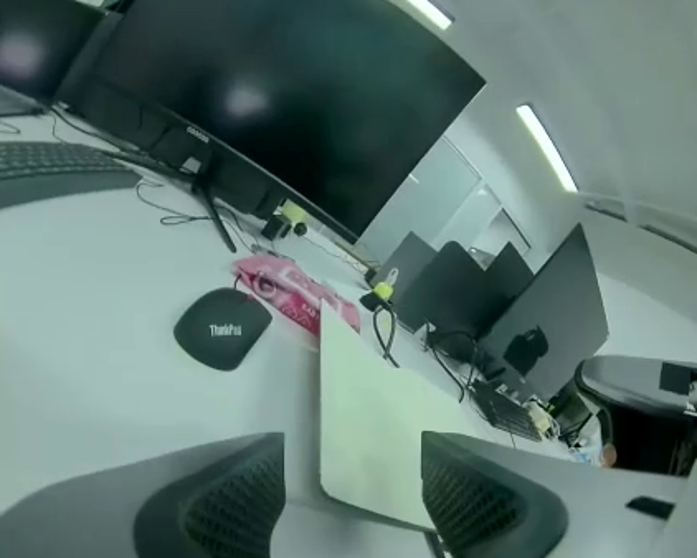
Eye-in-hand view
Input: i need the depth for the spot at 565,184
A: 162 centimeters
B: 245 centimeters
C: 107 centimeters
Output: B
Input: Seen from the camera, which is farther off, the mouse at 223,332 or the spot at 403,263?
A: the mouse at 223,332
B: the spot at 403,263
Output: B
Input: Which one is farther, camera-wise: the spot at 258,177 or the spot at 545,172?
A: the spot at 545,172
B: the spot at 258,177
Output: A
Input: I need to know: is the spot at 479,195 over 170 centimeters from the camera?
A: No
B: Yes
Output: B
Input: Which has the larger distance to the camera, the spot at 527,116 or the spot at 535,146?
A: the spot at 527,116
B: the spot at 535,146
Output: B
